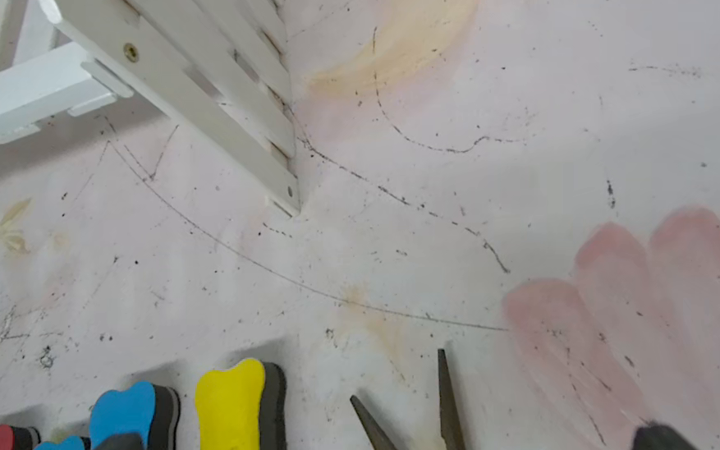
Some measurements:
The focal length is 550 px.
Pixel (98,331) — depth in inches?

about 13.2 inches

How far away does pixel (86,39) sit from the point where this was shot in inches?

about 6.6 inches

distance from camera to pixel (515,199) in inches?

about 10.5 inches

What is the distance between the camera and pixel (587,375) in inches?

about 9.2 inches

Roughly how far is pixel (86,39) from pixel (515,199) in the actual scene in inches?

about 7.6 inches

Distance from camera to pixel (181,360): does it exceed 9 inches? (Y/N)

Y

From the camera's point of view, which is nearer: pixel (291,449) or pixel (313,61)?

pixel (291,449)

